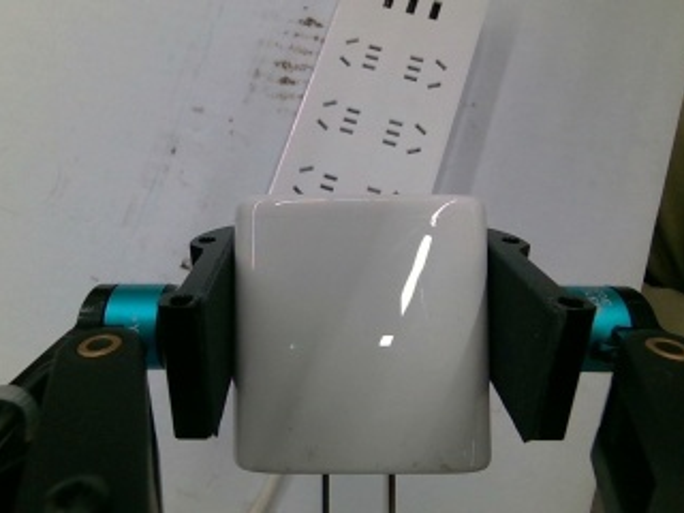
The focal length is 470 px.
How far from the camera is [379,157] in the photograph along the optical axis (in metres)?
0.261

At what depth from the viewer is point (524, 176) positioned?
28.9 centimetres

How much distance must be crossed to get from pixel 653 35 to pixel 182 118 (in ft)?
1.004

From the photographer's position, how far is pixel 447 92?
0.880 feet

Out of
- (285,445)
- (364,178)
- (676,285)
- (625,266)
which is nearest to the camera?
(285,445)

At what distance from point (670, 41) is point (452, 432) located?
13.09 inches

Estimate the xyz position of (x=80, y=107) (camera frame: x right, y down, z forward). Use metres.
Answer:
(-0.175, -0.099, 0.298)

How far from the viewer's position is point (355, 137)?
0.263 m

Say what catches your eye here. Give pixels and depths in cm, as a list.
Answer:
- matt white plastic power strip (394, 97): 26.8 cm

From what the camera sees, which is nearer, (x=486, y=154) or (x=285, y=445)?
(x=285, y=445)

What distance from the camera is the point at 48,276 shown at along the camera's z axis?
276 millimetres

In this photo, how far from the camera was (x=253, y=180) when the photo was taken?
28.8cm

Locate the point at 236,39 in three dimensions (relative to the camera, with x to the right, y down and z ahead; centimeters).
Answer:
(-7.1, -14.6, 30.7)

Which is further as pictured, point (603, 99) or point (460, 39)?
point (603, 99)

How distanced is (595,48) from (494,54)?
0.063 m

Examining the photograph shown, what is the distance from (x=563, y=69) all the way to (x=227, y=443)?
308 mm

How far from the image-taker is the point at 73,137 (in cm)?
29.4

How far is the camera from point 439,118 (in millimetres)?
265
